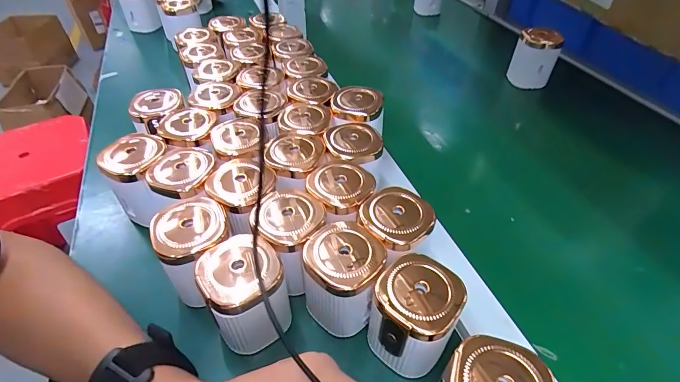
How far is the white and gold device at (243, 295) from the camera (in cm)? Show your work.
Edge pixels: (223, 241), (272, 343)
Real size ≈ 8.6 cm
Size in pixels = √((272 - 223)² + (343 - 241)²) = 113 px
Focal length ≈ 370 px
Depth = focal length · real size / size in pixels = 370 · 8.6 / 113 = 28.2 cm
